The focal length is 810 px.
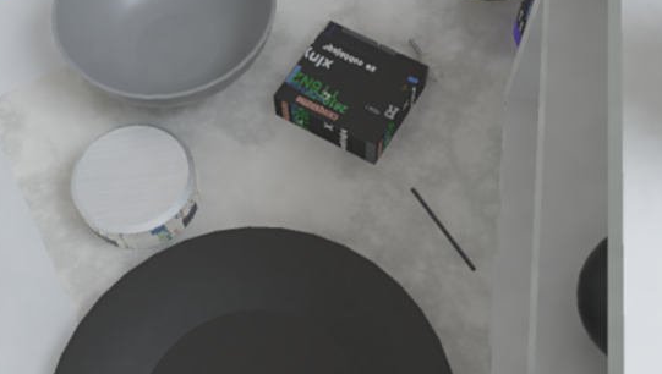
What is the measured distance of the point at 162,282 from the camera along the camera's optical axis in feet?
1.75

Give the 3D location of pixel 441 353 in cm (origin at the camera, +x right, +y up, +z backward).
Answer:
(6.9, -10.4, -50.7)

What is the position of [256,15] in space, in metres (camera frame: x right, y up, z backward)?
(-0.057, 0.131, -0.620)

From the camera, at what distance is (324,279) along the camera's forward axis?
0.54m

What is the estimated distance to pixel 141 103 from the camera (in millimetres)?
562

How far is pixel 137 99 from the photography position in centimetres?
55.5

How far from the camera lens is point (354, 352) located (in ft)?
1.71

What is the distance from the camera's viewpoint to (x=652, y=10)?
0.30 m

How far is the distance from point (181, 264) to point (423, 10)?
0.930 ft

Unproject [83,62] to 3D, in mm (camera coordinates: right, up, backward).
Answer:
(-182, 91, -593)

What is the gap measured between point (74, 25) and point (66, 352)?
0.25 metres

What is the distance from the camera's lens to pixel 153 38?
0.64 metres

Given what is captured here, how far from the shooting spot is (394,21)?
25.48 inches

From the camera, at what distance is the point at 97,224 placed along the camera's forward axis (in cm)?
53.4
